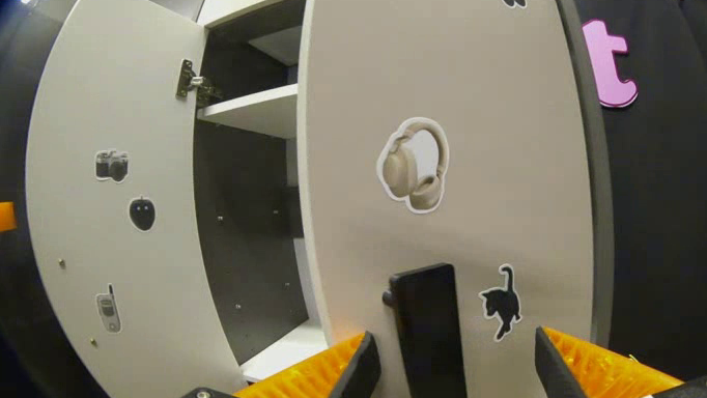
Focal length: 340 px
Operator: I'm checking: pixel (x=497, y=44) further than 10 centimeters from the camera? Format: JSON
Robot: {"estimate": true}
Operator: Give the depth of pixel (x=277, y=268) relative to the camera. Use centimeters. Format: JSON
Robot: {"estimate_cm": 65.0}
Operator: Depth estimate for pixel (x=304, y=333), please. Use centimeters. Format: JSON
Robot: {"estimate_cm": 63.8}
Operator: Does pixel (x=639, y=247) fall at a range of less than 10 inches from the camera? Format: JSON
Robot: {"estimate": false}
